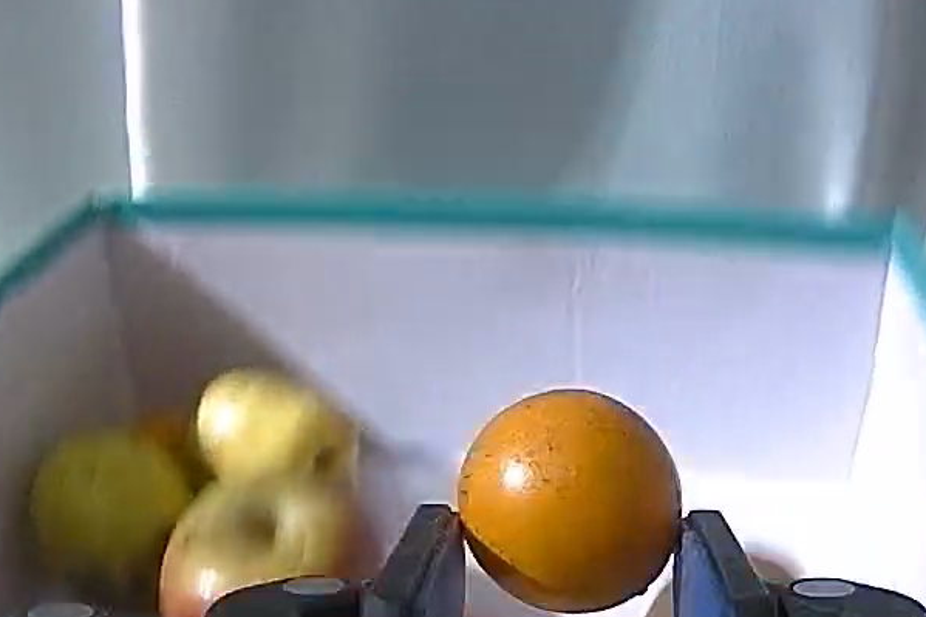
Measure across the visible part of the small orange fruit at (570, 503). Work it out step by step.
Real size ~ 2.7 cm
Opposite edges: (535, 394), (605, 607)
Size in pixels = sqrt((605 - 535)**2 + (607 - 394)**2) = 224 px
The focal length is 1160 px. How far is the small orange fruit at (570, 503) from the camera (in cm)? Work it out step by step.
Depth = focal length * real size / size in pixels = 1160 * 2.7 / 224 = 14.0 cm
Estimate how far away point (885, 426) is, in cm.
37.4
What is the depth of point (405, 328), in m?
0.405
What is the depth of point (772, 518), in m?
0.400
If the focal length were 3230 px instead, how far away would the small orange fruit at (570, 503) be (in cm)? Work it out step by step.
Depth = focal length * real size / size in pixels = 3230 * 2.7 / 224 = 38.9 cm
